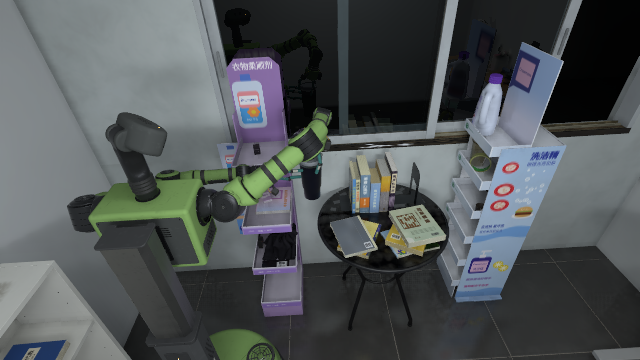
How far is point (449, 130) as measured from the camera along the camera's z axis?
6.047 ft

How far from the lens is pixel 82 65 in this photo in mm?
1513

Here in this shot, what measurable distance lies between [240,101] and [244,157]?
0.267 m

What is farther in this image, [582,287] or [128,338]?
[582,287]

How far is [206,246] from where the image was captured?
102.5cm

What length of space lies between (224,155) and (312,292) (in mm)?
1067

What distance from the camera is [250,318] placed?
204.7cm

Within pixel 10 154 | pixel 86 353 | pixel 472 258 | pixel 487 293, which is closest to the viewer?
pixel 10 154

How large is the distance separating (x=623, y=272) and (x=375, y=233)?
6.068ft

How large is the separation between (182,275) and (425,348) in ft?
5.425

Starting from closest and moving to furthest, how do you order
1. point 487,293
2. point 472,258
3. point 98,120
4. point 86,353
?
point 86,353 → point 98,120 → point 472,258 → point 487,293

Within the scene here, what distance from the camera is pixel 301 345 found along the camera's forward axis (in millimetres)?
1896

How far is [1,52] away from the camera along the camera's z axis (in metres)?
1.286

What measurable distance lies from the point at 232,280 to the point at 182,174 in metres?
1.238

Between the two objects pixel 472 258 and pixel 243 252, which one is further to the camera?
pixel 243 252

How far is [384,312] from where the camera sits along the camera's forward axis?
203.7 cm

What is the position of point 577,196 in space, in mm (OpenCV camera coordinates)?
(1626, 104, 2096)

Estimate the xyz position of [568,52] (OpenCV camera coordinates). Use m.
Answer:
(3.553, -1.823, 4.746)

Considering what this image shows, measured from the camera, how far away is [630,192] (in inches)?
82.25

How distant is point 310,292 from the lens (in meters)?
2.177

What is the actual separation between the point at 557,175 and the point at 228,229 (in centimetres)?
205.2

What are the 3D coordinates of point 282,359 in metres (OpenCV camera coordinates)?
(-0.193, 0.922, 1.705)

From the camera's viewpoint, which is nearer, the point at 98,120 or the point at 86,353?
the point at 86,353
